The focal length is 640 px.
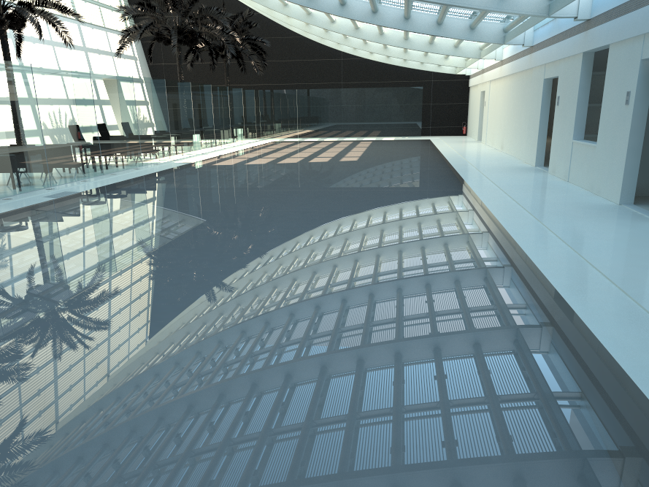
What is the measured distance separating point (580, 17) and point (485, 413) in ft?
40.2

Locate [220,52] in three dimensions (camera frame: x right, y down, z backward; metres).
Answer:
(-5.52, -9.95, -36.09)

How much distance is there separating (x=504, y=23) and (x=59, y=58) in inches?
770

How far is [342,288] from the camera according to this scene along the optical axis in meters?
6.33

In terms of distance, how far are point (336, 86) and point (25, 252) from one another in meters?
32.3

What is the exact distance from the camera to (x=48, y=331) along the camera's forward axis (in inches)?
203

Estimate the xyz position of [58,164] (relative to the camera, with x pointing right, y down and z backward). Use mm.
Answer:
(-6366, -1846, -15773)

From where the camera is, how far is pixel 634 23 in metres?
11.0

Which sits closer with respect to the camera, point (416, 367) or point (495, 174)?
point (416, 367)

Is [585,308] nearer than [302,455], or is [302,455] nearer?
[302,455]

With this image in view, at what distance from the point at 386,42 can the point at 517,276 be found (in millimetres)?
20856

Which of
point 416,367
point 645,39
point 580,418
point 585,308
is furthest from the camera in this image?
point 645,39

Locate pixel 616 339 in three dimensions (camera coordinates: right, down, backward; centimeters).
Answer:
(219, 72, -473)

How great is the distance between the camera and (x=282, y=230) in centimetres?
954

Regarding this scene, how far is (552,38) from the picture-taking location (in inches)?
679

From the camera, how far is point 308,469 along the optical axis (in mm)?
3006

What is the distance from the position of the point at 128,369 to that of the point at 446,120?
118 ft

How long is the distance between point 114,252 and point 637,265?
6.16m

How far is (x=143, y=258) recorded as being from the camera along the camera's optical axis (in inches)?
308

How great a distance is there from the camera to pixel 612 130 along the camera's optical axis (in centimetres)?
1186

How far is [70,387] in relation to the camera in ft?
13.2

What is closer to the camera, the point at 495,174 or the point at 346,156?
the point at 495,174

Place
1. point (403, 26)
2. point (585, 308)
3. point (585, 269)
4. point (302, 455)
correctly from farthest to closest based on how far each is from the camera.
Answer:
point (403, 26) → point (585, 269) → point (585, 308) → point (302, 455)
